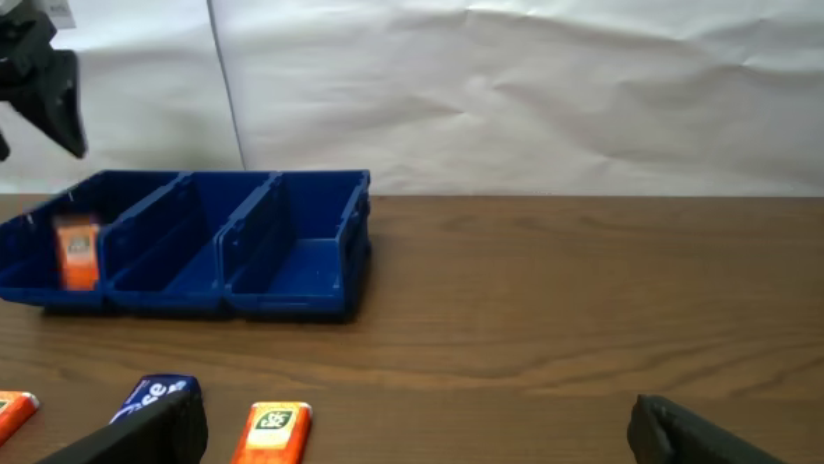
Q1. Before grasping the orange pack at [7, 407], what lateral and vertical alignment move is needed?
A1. 27 centimetres left; 15 centimetres down

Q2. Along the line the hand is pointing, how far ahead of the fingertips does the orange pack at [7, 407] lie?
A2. around 13 centimetres

